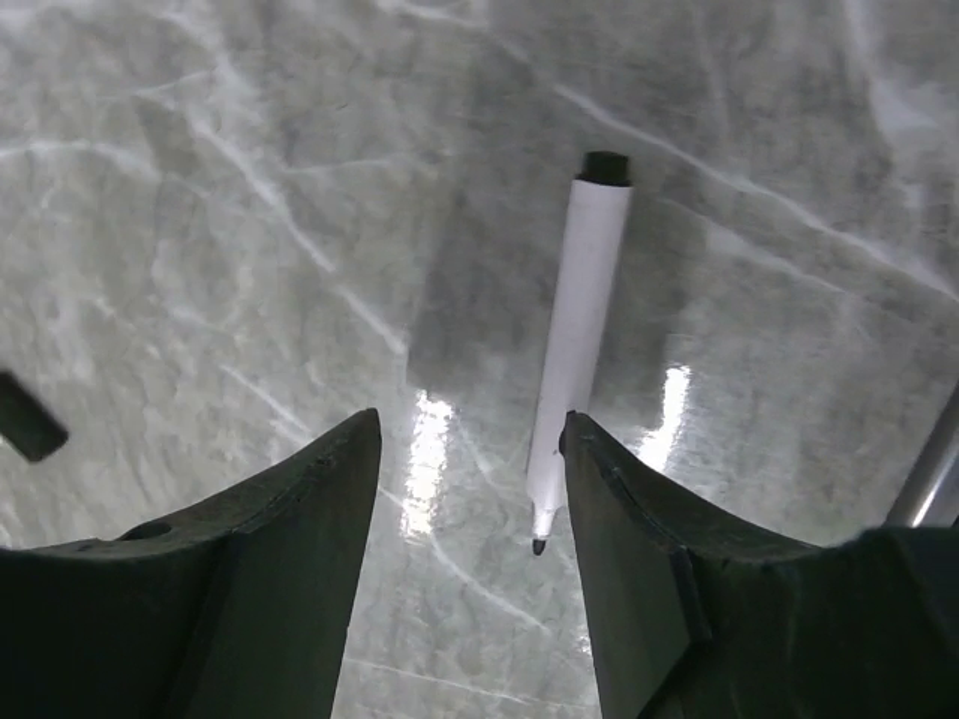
Operator: If the camera were pointing due south, would the black-tipped white pen seen at x=577, y=330 be west or east of the black cap seen at x=29, y=418?
Robot: West.
Operator: In the camera's image, would moving the black cap seen at x=29, y=418 straight to the left head it toward the black-tipped white pen seen at x=577, y=330?
Robot: No.
